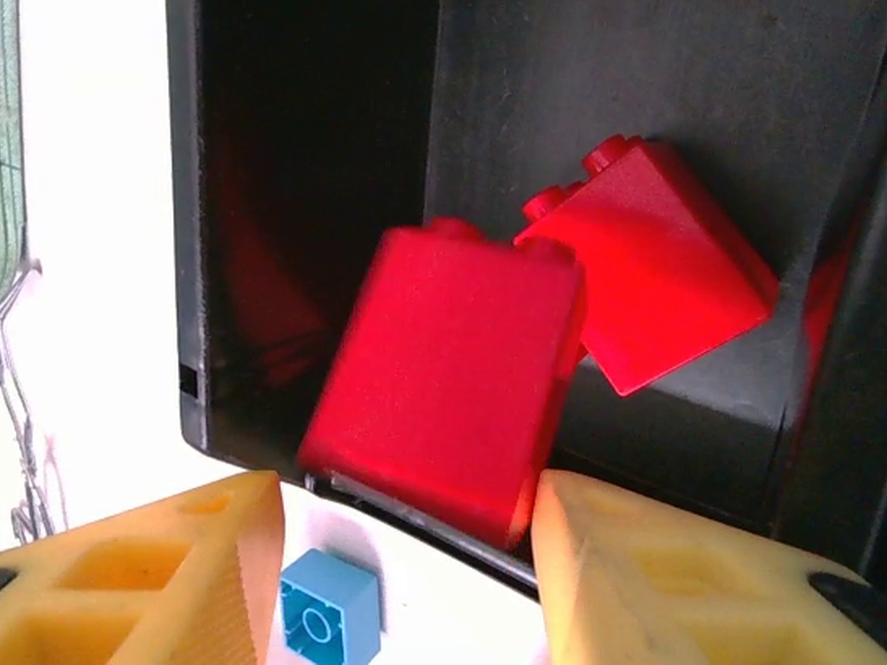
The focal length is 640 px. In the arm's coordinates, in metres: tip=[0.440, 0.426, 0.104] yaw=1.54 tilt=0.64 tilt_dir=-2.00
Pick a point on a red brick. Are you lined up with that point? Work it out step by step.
Red brick: at (440, 357)
Spot straight below the gripper: (413, 503)
Error right in the picture ≈ -0.001 m
Error up in the picture ≈ 0.021 m
Picture right, in the arm's axes = (cos(yaw), sin(yaw)) = (cos(1.54), sin(1.54)) = (0.031, 1.000)
Picture up, in the arm's axes = (-sin(yaw), cos(yaw)) = (-1.000, 0.031)
Move = error right * picture right + error up * picture up = -0.001 * (0.031, 1.000) + 0.021 * (-1.000, 0.031) = (-0.021, 0.000) m
New position = tip + move = (0.440, 0.426) + (-0.021, 0.000) = (0.419, 0.426) m
Length of the move = sqrt((-0.021)^2 + 0.000^2) = 0.021 m
Lined up (within 0.02 m)? 0.021 >= 0.02, so no
